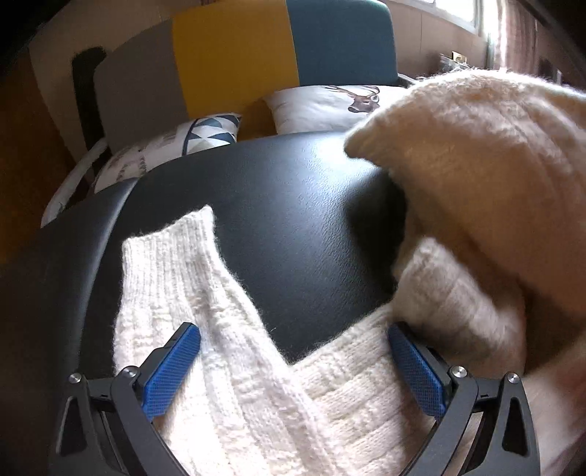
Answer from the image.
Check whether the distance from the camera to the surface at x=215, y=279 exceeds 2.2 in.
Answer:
Yep
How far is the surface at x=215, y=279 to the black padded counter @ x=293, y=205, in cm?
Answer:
About 8.3 cm.
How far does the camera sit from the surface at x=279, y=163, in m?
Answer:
Roughly 0.205 m.
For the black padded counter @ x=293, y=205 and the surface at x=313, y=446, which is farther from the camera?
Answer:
The more distant is the black padded counter @ x=293, y=205.
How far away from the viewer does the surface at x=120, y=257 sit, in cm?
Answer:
About 17.1 cm from the camera.
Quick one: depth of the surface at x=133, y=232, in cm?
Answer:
18.6 cm, roughly.
